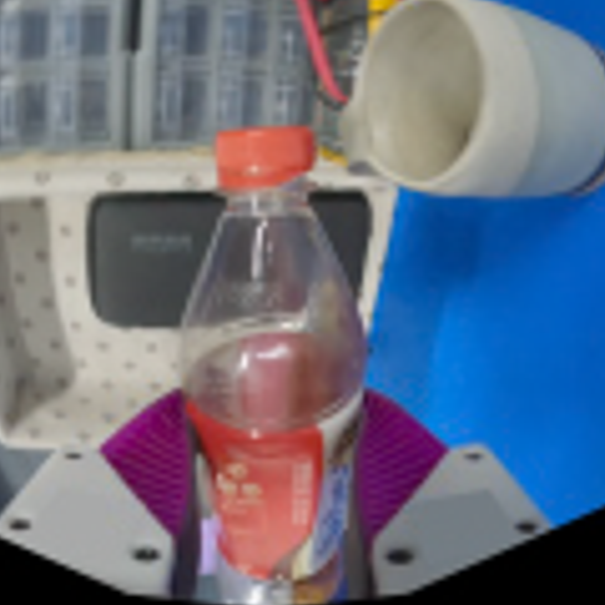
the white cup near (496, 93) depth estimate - 111 mm
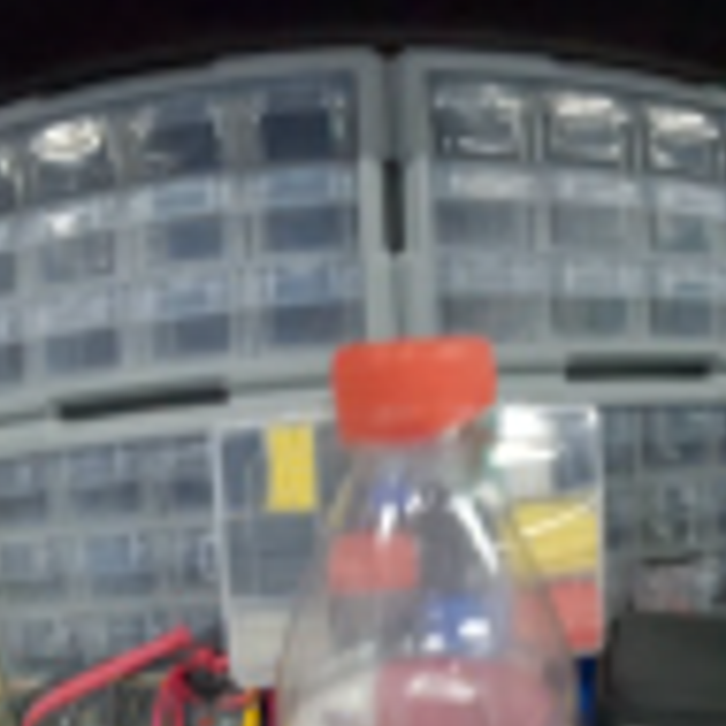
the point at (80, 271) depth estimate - 340 mm
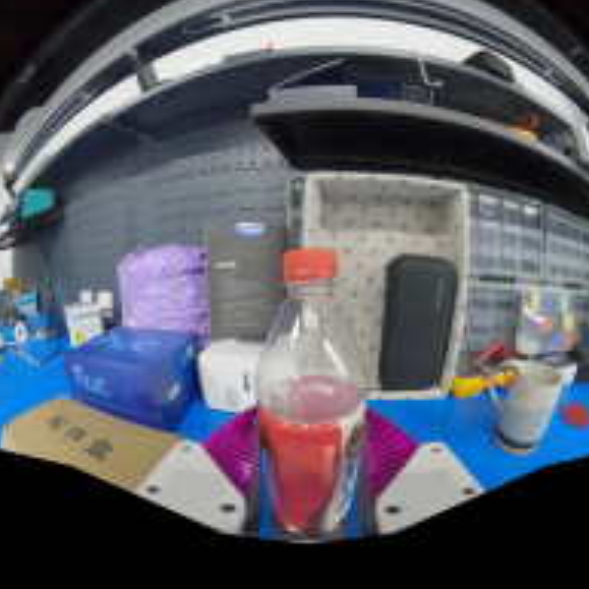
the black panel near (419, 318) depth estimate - 361 mm
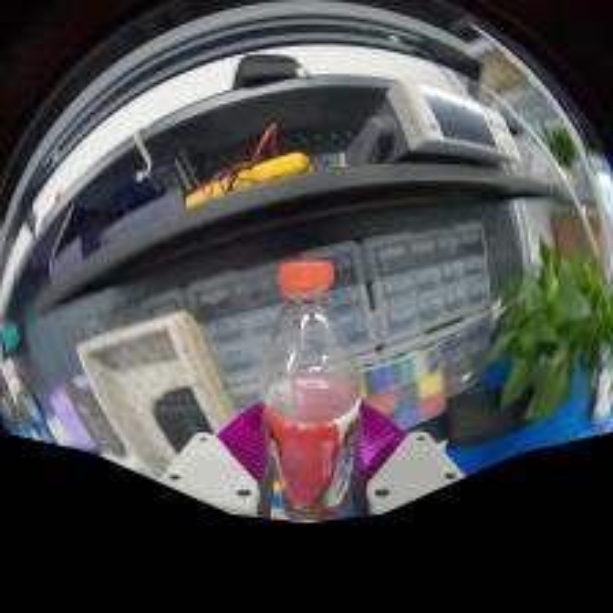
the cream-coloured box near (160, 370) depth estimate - 347 mm
